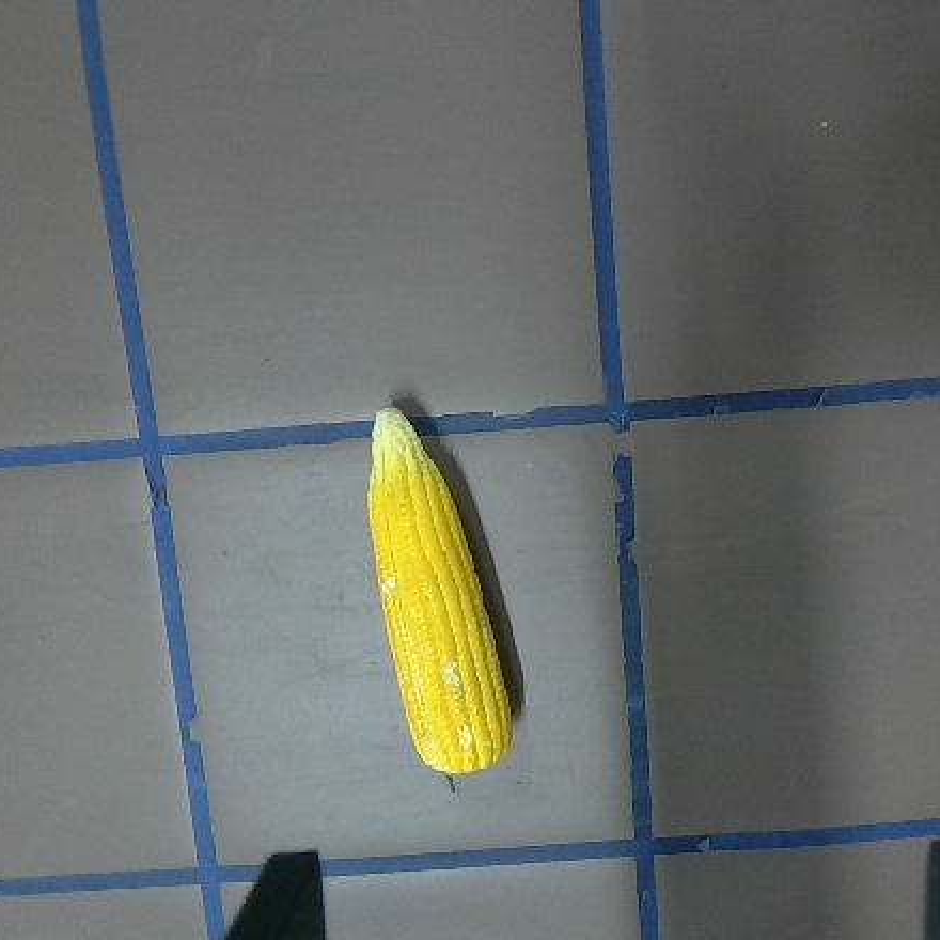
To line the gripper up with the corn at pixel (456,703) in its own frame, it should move 2.2 in left and 2.9 in down.
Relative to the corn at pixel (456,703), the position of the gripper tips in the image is lower.
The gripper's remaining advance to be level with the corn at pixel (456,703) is 13.2 in.
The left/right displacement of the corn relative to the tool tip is 2.2 in left.
